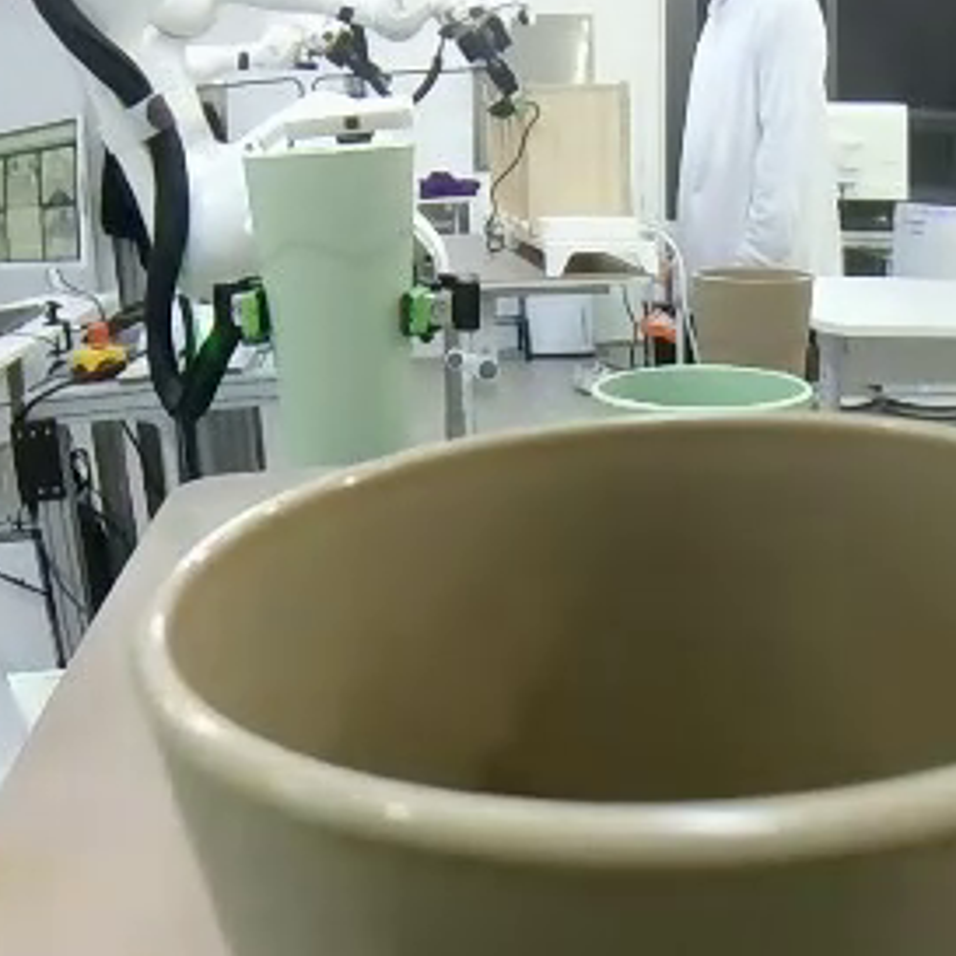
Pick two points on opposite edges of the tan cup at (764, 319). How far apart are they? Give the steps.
True span ≈ 8.1 cm
Opposite edges: (692, 313), (807, 323)
Apparent span = sqrt((807 - 692)^2 + (323 - 313)^2) = 115 px
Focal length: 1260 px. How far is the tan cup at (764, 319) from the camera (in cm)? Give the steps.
Distance from the camera = focal length * true span / apparent span = 1260 * 8.1 / 115 = 88.7 cm
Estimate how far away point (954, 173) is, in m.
5.380
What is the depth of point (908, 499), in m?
0.112
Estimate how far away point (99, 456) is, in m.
2.424
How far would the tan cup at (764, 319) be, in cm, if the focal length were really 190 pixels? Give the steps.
Distance from the camera = focal length * true span / apparent span = 190 * 8.1 / 115 = 13.4 cm
